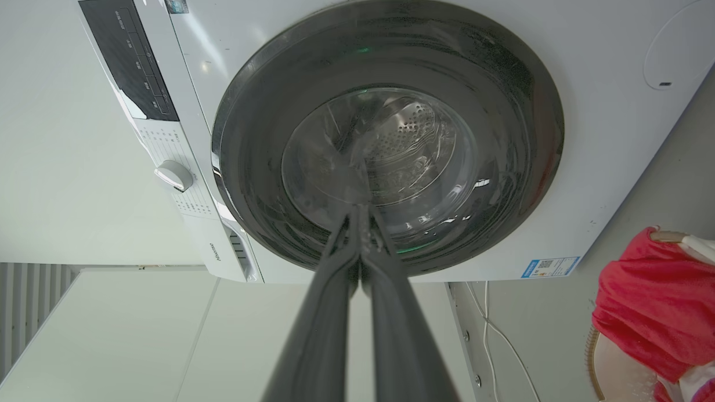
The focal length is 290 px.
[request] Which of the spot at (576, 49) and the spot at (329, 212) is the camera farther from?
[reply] spot at (329, 212)
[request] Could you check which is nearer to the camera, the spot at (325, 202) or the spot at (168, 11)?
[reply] spot at (168, 11)
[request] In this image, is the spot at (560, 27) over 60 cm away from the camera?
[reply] No
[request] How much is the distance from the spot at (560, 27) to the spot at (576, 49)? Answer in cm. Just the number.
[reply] 3.1
